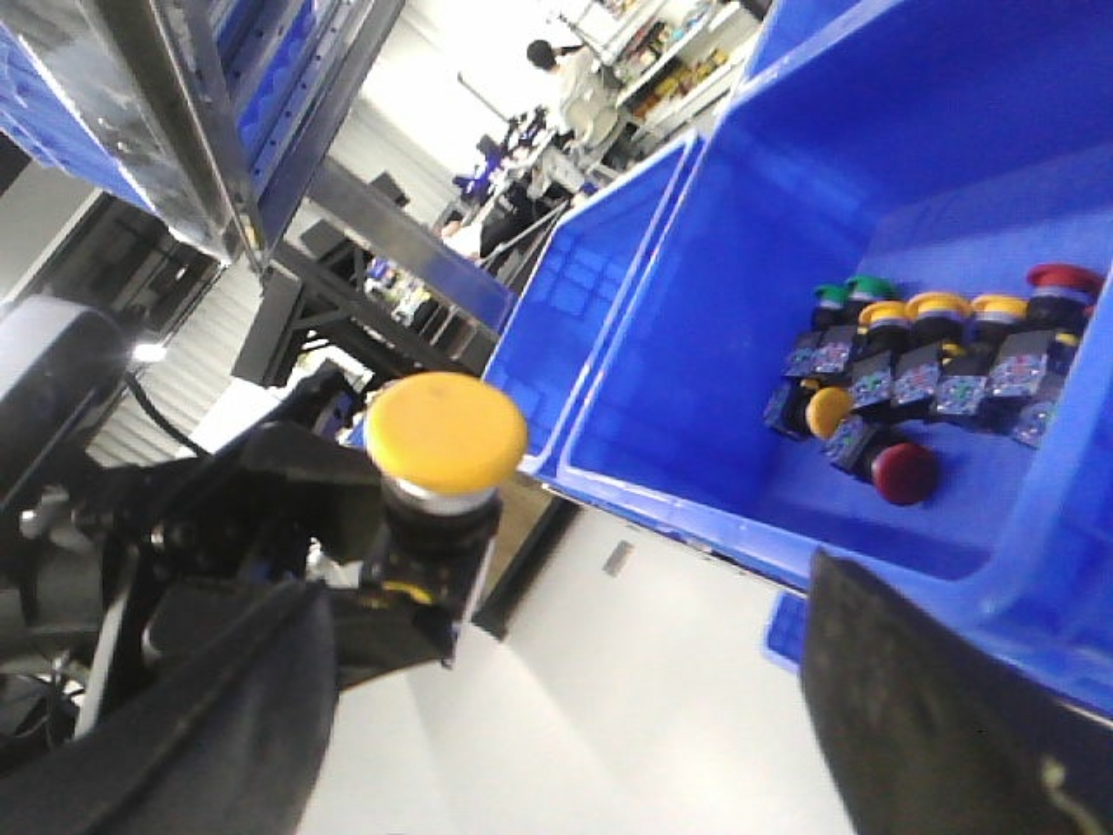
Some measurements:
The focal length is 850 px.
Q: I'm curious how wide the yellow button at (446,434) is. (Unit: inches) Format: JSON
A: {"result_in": 1.4}
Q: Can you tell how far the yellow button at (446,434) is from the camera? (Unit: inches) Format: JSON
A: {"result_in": 7.7}
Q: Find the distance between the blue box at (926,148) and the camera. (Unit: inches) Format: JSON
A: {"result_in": 23.2}
